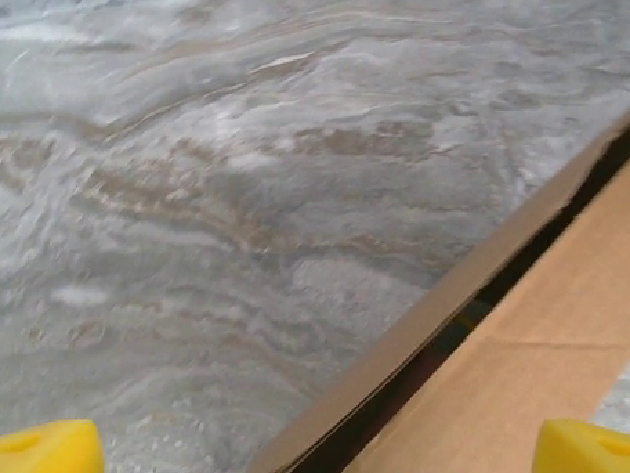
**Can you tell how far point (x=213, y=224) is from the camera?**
37.9cm

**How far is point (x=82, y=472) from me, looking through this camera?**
8.6cm

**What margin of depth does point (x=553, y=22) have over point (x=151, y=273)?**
21.8cm

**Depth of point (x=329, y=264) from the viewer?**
37.9cm

